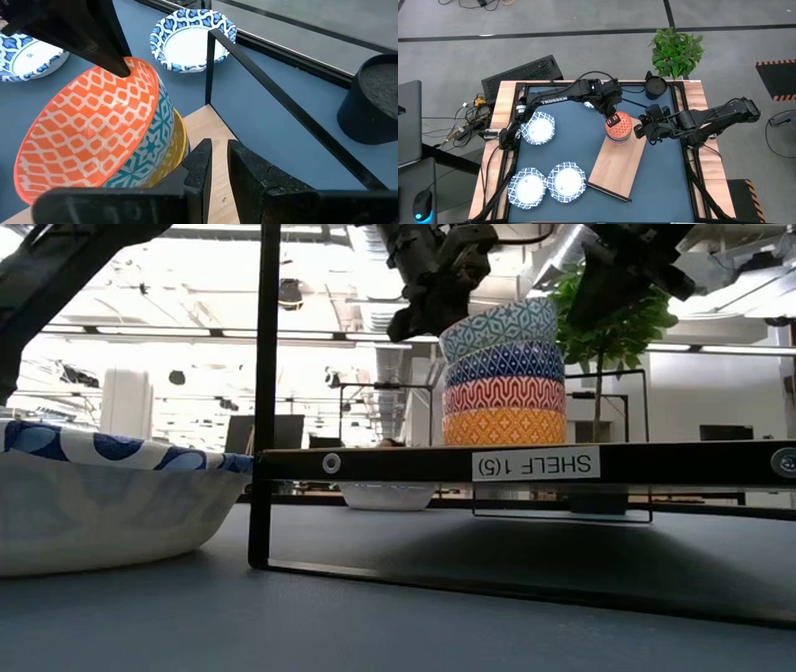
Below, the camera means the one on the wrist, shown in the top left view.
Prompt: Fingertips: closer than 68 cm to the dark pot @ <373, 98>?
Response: Yes.

